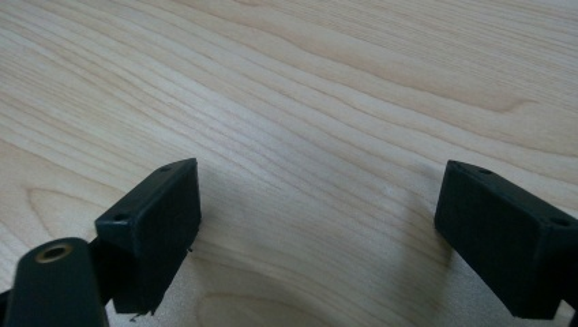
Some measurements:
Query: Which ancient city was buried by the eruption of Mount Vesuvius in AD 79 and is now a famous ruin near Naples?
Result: Pompeii
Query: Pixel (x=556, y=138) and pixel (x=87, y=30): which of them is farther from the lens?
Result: Pixel (x=87, y=30)
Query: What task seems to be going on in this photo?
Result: None clear; the gripper is open and empty
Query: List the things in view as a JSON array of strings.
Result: ["black gripper fingers", "wood-grain surface"]
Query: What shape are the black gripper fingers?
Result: Blocky, with angled faces
